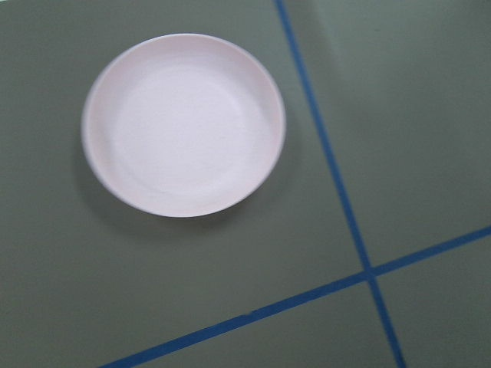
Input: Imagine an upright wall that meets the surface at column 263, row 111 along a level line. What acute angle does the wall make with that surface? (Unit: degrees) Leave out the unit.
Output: 65
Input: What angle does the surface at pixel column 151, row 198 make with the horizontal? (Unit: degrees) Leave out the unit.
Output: 36
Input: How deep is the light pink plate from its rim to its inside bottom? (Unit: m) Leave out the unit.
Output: 0.02
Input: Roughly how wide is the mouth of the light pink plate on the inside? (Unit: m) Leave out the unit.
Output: 0.19
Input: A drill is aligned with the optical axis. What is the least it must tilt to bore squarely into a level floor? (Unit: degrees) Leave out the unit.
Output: 16
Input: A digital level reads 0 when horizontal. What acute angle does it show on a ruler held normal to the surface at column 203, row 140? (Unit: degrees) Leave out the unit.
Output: 89
